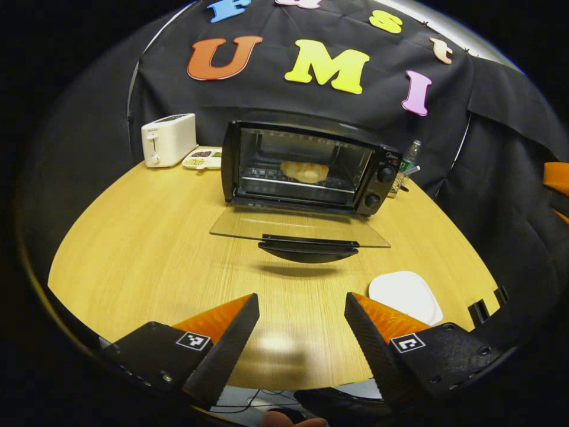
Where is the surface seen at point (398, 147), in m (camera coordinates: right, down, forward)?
(0.568, -0.394, 0.788)

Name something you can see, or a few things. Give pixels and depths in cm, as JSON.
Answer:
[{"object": "electric oven", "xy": [310, 166], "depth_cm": 39.2}, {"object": "table", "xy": [156, 249], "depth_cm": 26.7}, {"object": "toaster", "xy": [168, 139], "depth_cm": 45.1}]

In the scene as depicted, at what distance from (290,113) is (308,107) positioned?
0.09 metres

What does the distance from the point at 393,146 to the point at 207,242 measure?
94.3cm

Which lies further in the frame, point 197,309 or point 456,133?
point 456,133

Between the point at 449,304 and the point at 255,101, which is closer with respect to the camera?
the point at 449,304

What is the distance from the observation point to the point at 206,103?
657 mm

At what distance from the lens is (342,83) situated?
0.64m

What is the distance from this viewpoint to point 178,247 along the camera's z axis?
284 mm

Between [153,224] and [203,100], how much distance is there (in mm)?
685

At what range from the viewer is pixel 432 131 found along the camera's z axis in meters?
0.68

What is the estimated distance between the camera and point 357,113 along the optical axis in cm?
71.5

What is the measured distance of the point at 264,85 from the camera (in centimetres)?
64.5

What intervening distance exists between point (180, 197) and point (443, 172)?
1300mm

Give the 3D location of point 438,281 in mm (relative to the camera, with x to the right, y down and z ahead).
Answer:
(310, 160, 267)

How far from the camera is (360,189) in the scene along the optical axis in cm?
37.2

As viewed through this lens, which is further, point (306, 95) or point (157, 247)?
point (306, 95)

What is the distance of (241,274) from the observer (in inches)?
10.43
